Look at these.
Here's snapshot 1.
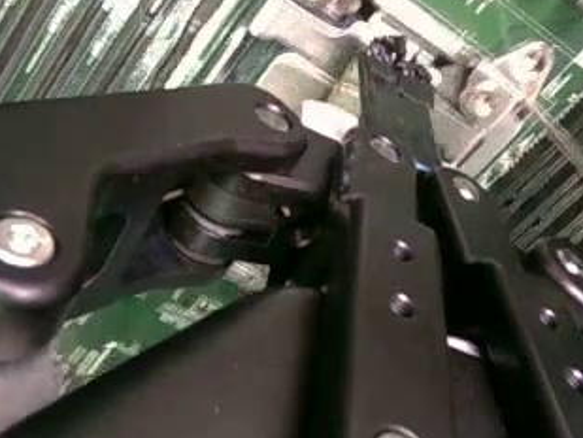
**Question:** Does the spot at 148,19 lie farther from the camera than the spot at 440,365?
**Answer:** yep

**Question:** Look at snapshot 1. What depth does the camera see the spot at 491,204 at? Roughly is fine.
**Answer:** 0.12 meters

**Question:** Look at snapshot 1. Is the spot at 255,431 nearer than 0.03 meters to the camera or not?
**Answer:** nope

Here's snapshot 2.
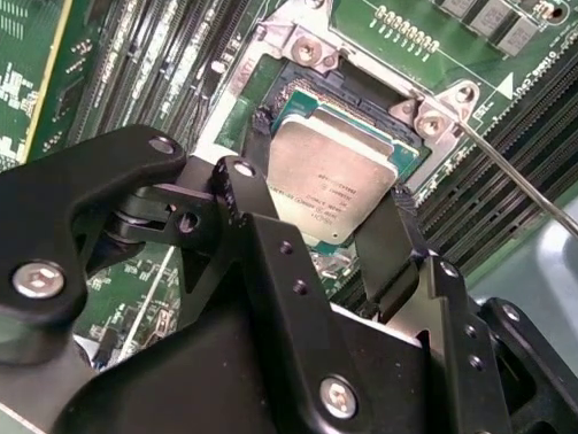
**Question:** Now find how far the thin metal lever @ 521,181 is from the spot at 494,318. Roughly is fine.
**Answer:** 0.03 meters

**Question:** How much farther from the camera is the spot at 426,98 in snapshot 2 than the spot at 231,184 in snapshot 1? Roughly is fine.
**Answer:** 0.03 meters

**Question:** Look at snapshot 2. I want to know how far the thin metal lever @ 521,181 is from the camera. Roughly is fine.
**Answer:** 0.11 meters

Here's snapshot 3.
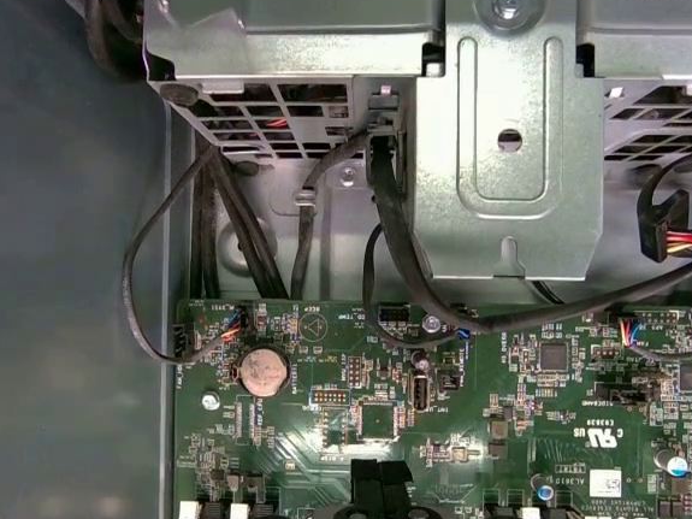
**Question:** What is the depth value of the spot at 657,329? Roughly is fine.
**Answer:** 0.20 meters

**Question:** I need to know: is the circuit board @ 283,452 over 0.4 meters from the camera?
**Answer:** nope

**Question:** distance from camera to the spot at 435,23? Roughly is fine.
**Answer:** 0.13 meters

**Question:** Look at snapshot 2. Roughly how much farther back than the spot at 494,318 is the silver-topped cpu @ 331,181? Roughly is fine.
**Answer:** 0.03 meters

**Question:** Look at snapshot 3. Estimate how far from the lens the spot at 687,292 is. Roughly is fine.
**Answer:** 0.21 meters

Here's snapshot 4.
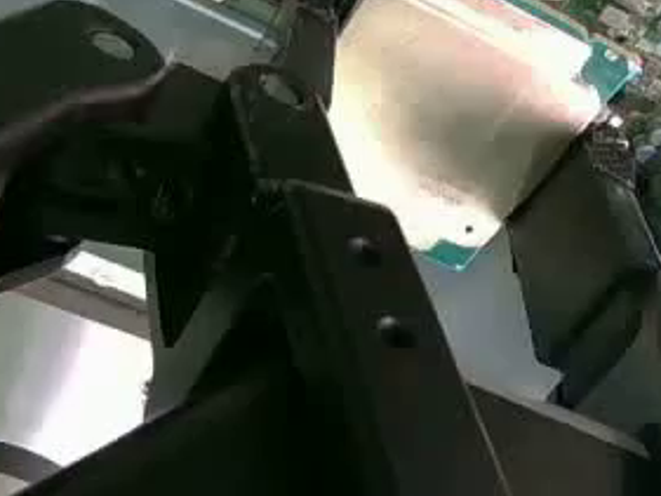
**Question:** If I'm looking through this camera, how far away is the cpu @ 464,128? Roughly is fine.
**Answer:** 0.15 meters

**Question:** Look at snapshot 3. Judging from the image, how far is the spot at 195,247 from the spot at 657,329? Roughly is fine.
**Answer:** 0.21 meters

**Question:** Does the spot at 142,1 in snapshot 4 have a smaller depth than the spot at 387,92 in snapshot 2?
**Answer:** nope

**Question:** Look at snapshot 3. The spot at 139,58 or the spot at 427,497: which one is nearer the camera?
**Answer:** the spot at 139,58

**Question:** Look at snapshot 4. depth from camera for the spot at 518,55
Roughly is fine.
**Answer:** 0.14 meters

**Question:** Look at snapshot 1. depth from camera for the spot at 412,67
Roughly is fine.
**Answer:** 0.16 meters

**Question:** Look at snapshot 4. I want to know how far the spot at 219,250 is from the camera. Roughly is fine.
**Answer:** 0.10 meters

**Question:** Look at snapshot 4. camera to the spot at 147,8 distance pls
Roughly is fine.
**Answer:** 0.31 meters

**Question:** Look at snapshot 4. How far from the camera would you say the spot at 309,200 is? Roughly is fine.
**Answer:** 0.09 meters

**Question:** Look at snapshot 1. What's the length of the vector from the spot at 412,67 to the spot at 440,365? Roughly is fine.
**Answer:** 0.09 meters

